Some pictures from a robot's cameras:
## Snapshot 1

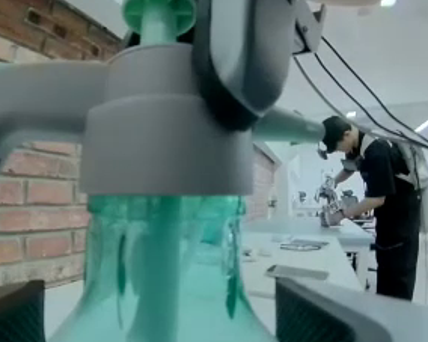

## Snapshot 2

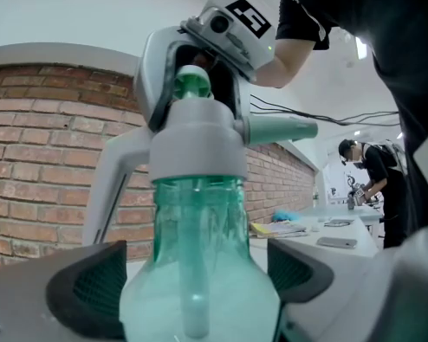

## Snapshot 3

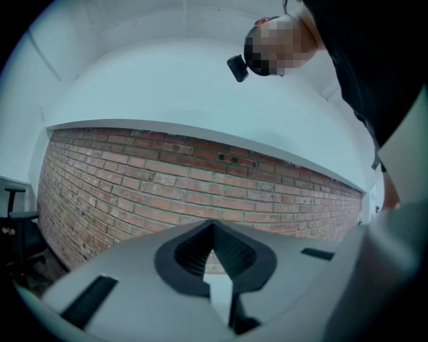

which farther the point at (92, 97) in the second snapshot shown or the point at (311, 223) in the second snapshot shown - the point at (311, 223) in the second snapshot shown
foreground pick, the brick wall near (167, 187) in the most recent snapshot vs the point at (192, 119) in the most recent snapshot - the point at (192, 119) in the most recent snapshot
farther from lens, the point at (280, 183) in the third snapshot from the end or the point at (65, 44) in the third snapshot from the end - the point at (280, 183) in the third snapshot from the end
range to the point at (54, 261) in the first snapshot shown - 40 centimeters
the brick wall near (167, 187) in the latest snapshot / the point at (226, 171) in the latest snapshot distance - 31 centimeters
